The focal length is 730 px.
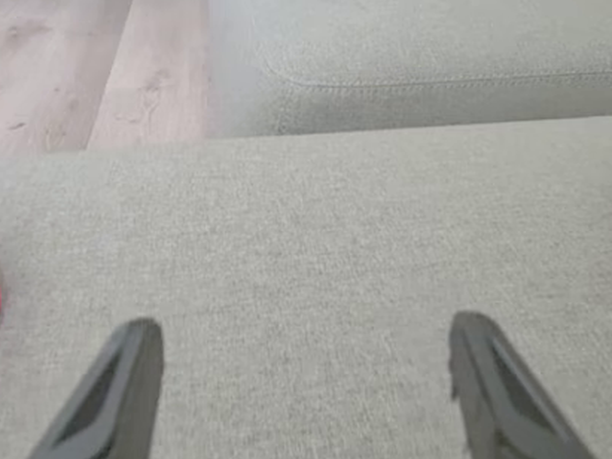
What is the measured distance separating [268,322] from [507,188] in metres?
0.161

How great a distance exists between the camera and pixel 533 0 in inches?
30.68

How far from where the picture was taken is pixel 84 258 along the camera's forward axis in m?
0.330

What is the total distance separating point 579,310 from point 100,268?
0.664 ft

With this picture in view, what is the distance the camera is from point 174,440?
0.773 feet

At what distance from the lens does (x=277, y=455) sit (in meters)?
0.230

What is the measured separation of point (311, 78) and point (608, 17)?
323mm

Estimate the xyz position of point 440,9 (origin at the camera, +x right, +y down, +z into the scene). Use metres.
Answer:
(0.137, -0.225, 0.760)

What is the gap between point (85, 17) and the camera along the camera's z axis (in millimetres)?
2111

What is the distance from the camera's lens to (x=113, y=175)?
0.419 m

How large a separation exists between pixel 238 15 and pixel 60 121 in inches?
27.29

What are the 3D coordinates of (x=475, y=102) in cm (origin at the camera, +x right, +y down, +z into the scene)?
(15.5, -11.6, 67.5)

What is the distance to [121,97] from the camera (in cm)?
157.7

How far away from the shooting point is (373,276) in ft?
1.016

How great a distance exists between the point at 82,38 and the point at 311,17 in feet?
4.372

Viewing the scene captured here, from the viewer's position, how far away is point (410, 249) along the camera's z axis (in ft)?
1.069

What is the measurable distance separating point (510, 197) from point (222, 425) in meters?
0.199

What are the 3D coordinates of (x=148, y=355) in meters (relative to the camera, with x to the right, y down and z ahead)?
(-0.021, 0.017, 0.096)
